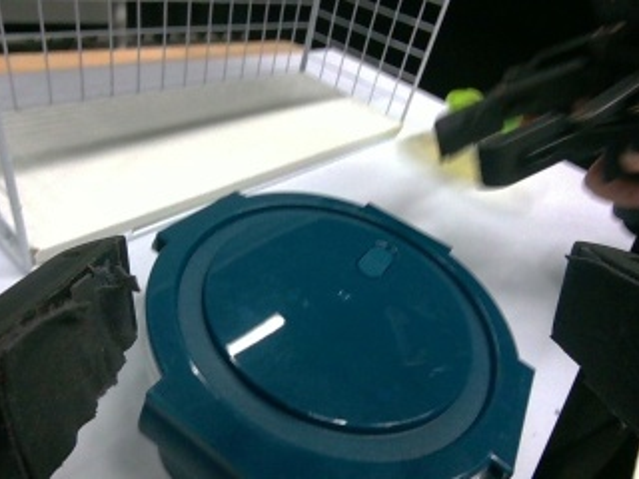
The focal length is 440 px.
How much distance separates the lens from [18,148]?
28.2 centimetres

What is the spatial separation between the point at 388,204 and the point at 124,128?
224 mm

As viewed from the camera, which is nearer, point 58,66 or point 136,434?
point 136,434

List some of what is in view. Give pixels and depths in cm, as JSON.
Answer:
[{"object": "container", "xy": [330, 340], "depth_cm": 15.4}]

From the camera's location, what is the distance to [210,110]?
0.398 metres

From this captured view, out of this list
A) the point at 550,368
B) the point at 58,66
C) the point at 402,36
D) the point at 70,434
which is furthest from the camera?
the point at 402,36

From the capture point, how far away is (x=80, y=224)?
244mm

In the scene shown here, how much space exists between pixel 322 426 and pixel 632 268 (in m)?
0.090

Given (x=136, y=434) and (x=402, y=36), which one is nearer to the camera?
(x=136, y=434)

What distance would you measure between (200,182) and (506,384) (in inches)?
9.14

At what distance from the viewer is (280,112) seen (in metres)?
0.432

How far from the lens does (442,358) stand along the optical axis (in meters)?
0.160

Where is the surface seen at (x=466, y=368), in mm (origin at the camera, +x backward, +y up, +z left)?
(-159, -47, -53)

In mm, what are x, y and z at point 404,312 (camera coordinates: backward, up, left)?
(-174, -29, -34)

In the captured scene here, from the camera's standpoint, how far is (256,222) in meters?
0.197

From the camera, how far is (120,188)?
278 mm

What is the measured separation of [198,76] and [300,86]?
0.377 feet

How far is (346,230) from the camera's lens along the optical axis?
208mm
